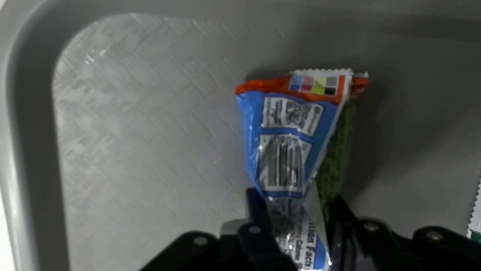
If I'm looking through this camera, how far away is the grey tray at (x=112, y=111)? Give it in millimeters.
162 millimeters
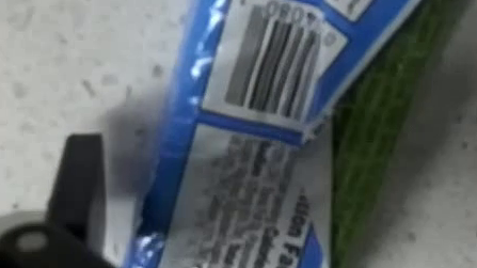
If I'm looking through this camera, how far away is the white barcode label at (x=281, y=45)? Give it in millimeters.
137 millimeters
